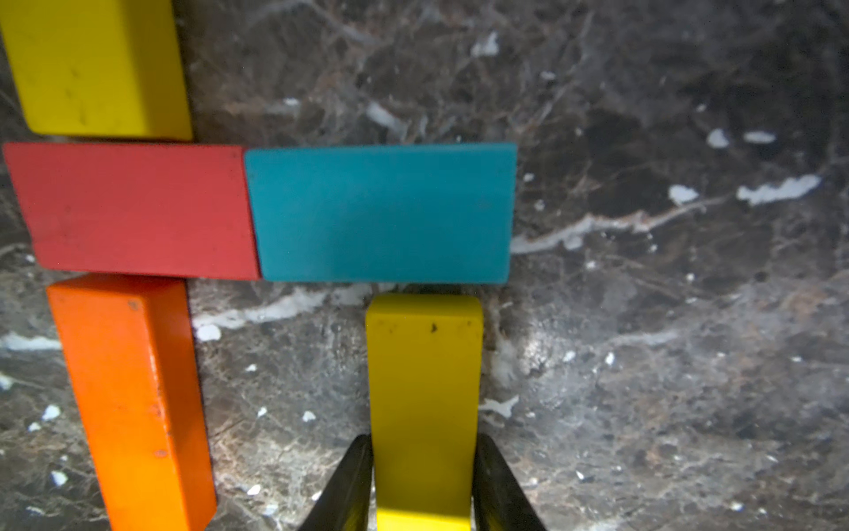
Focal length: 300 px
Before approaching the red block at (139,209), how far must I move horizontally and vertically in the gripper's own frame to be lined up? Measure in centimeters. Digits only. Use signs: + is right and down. (-6.8, -6.9)
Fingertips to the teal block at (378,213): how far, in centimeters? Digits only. 7.0
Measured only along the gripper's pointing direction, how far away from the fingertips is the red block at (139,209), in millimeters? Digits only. 7
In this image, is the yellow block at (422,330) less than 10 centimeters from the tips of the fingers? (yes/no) yes
